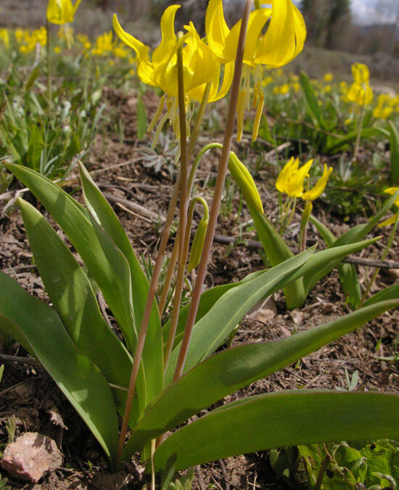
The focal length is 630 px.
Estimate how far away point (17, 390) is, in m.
0.393
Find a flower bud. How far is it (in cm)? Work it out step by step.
Pixel: (244, 182)
Edge pixels: (230, 152), (262, 213)
Span in pixels = sqrt((262 - 230)^2 + (213 - 152)^2) = 69 px
Physical span: about 4.0 cm
Distance from the camera = focal length * physical span / span in pixels = 630 * 4.0 / 69 = 36.5 cm
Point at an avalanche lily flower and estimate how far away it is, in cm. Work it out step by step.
Pixel: (167, 67)
Edge pixels: (114, 15), (207, 101)
Span in pixels = sqrt((207 - 114)^2 + (101 - 15)^2) = 127 px
Physical span: about 6.4 cm
Distance from the camera = focal length * physical span / span in pixels = 630 * 6.4 / 127 = 31.7 cm
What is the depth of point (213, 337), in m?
0.382
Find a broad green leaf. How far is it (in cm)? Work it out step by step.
Pixel: (91, 255)
Edge pixels: (19, 165), (147, 401)
Span in pixels = sqrt((147 - 19)^2 + (401 - 165)^2) = 268 px
Physical span: about 16.0 cm
Distance from the camera = focal length * physical span / span in pixels = 630 * 16.0 / 268 = 37.6 cm
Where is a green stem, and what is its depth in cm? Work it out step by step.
Pixel: (146, 317)
Edge pixels: (115, 465), (178, 178)
Span in pixels = sqrt((178 - 115)^2 + (465 - 178)^2) = 294 px
Physical span: about 16.0 cm
Distance from the camera = focal length * physical span / span in pixels = 630 * 16.0 / 294 = 34.3 cm
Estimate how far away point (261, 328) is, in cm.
51.0
